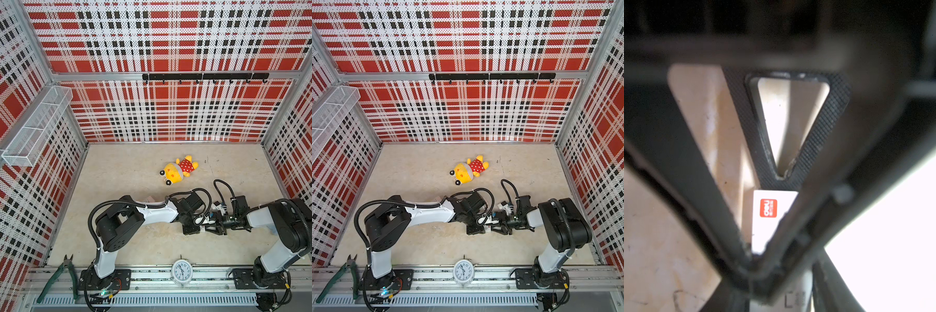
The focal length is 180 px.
> How far forward until the jaws are level with the white staple box at x=771, y=216?
0.005 meters.
> What lateral offset separates the white staple box at x=771, y=216 from the gripper's fingertips?
Left 0.004 meters.
